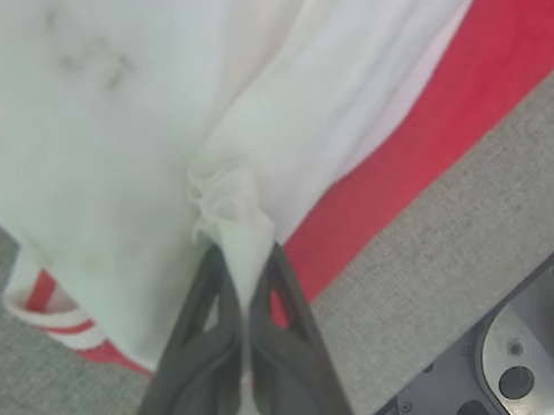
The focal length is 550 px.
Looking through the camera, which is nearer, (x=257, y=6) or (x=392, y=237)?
(x=257, y=6)

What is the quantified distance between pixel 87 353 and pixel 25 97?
61mm

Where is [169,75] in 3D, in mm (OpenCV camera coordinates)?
(-21, -27, 111)

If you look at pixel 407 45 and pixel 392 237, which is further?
pixel 392 237

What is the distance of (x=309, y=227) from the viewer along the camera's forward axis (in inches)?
5.37

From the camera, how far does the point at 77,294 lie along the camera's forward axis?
0.12 m

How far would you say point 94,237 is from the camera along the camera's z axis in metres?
0.11

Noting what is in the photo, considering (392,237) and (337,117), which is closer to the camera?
(337,117)

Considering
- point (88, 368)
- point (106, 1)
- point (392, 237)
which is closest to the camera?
point (106, 1)

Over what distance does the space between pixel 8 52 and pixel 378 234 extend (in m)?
0.10

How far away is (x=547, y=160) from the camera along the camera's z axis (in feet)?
0.52

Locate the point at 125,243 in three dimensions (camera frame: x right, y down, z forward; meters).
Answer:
(-0.031, 0.007, 0.114)

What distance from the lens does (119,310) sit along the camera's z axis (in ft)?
0.38

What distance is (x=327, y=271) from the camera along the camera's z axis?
5.75 inches

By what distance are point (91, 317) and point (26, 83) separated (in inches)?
1.95

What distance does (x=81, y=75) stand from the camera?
108 millimetres

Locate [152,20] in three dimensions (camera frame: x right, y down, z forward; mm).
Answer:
(-24, -37, 108)

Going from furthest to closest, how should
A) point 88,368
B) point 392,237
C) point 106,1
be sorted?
point 392,237
point 88,368
point 106,1

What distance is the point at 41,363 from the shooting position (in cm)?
12.8

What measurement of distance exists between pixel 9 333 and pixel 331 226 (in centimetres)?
8.0

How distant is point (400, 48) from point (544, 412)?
0.40 m

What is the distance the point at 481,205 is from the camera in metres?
0.16

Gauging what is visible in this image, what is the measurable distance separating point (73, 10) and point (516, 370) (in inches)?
16.13
